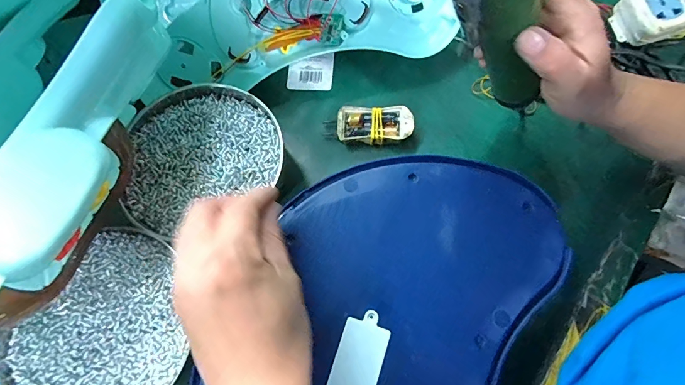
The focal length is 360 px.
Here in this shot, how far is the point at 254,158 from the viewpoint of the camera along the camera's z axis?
319mm

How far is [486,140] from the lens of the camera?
0.380 meters

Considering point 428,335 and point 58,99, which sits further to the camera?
point 428,335

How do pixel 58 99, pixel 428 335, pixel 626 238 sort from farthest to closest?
pixel 626 238 → pixel 428 335 → pixel 58 99

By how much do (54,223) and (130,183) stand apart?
0.101m

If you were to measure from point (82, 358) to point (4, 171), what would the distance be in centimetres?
15.5

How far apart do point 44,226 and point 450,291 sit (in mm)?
266

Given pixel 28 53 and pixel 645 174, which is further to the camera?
pixel 645 174

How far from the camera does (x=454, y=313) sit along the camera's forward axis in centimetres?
26.4

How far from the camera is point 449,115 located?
38.8 cm

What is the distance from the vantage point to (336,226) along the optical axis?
28.7 cm

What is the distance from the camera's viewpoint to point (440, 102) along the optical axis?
0.392 metres

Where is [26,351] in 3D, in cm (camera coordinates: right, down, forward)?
(-23.6, 11.9, 27.6)

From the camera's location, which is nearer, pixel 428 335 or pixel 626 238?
pixel 428 335

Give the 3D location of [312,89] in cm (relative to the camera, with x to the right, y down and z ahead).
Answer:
(-3.3, -11.4, 40.0)

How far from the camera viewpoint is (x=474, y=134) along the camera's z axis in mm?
382

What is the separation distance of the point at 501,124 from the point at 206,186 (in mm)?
302

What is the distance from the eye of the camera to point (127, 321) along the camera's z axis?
0.925ft

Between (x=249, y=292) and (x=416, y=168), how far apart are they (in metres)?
0.171

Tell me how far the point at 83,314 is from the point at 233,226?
0.594ft

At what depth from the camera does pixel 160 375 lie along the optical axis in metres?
0.275

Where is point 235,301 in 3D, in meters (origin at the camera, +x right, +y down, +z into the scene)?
(-0.052, 0.053, 0.176)

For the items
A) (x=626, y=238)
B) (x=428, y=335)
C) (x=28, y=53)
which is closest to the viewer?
(x=428, y=335)
